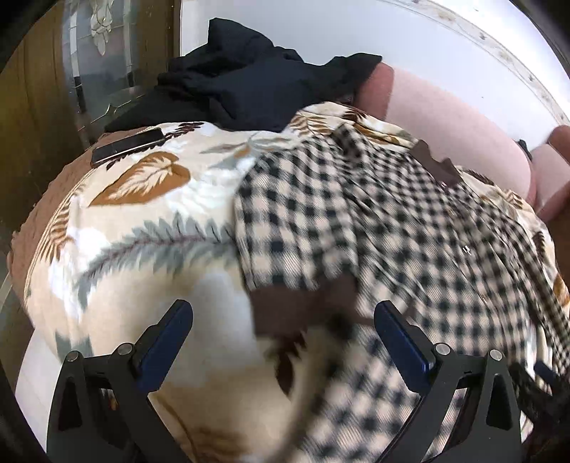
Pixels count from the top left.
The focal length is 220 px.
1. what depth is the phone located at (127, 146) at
32.7 cm
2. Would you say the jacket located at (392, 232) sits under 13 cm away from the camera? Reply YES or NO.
NO
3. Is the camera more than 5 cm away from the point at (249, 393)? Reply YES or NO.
YES
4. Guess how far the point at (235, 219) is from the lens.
22.5 cm
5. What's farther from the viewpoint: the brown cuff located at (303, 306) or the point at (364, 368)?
The brown cuff located at (303, 306)
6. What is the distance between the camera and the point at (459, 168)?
48.4 cm
